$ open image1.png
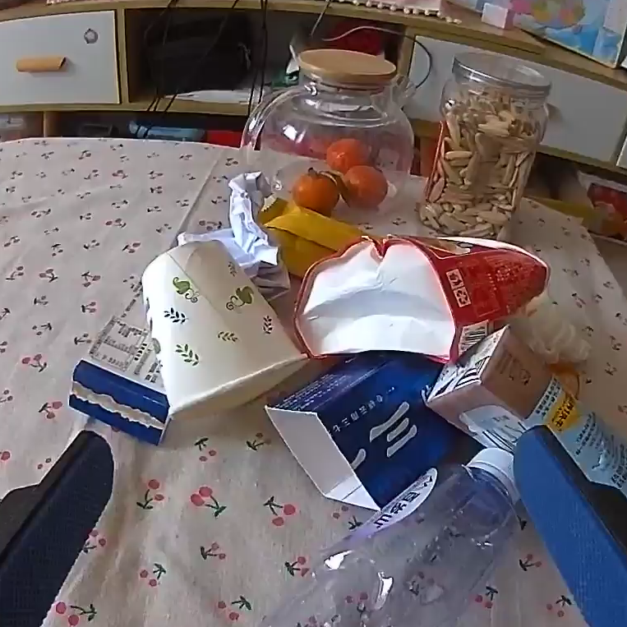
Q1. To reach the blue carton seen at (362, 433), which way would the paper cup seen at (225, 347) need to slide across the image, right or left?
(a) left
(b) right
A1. b

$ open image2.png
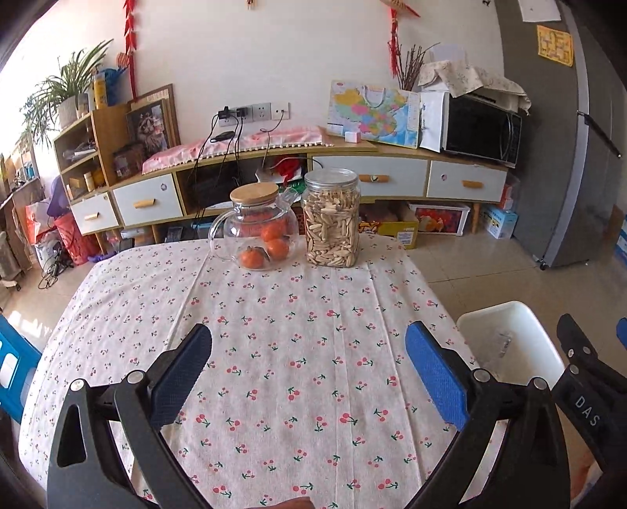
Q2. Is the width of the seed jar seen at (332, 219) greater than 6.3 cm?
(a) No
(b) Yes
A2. b

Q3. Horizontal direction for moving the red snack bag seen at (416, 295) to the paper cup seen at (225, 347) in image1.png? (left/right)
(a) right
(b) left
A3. b

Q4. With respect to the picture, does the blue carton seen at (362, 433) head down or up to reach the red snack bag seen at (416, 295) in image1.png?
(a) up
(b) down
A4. a

